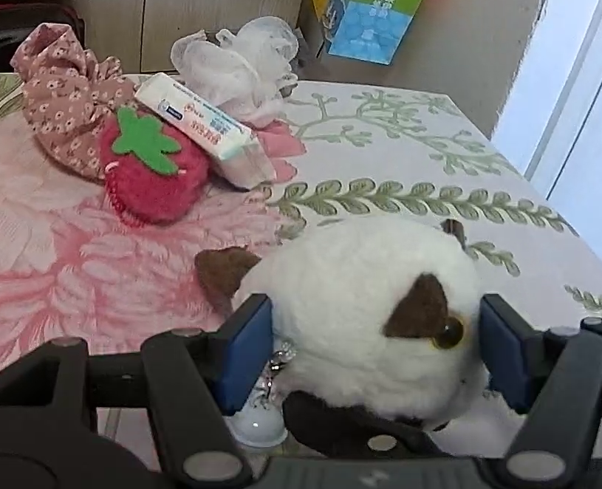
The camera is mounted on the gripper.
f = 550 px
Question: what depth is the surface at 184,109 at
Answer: 28.8 centimetres

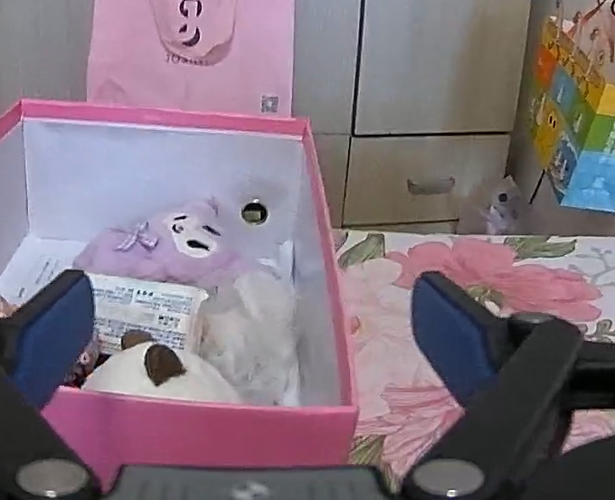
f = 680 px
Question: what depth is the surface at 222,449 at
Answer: 21.0 centimetres

